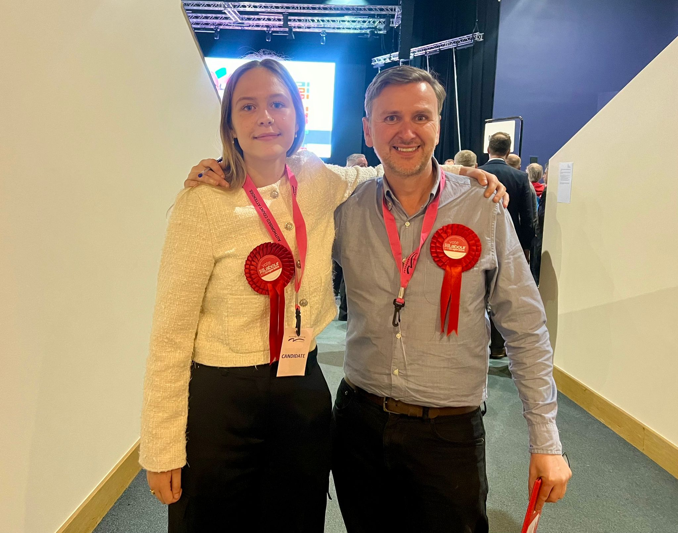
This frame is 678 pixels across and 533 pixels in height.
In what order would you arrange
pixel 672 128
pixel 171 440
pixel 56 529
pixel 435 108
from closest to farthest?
pixel 171 440 < pixel 435 108 < pixel 56 529 < pixel 672 128

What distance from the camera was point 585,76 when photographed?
22.7ft

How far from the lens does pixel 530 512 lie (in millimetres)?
1004

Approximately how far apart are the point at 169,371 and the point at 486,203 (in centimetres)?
99

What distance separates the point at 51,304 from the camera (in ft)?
4.80

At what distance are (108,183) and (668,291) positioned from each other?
2806 mm

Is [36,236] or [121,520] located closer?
[36,236]

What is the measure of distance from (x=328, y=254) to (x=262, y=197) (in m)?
0.25

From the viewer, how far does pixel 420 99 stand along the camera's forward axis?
48.9 inches

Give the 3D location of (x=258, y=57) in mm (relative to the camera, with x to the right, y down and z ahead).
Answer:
(-242, -629, 1263)

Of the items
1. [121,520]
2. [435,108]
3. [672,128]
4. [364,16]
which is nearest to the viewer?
[435,108]

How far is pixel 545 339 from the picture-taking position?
1167 millimetres

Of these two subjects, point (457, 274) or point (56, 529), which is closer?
point (457, 274)

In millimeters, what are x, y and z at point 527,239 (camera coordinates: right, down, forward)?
(1534, -219, 3408)

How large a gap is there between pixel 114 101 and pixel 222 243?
3.98 feet

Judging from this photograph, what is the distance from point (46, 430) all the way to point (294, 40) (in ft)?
25.4

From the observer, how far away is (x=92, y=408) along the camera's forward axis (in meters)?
1.75

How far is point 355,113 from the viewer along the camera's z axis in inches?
310

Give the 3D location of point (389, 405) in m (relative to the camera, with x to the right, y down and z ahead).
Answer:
(0.15, 0.40, 1.22)

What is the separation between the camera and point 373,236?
4.17 feet

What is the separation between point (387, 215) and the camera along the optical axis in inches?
49.6

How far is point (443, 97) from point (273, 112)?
1.85 feet
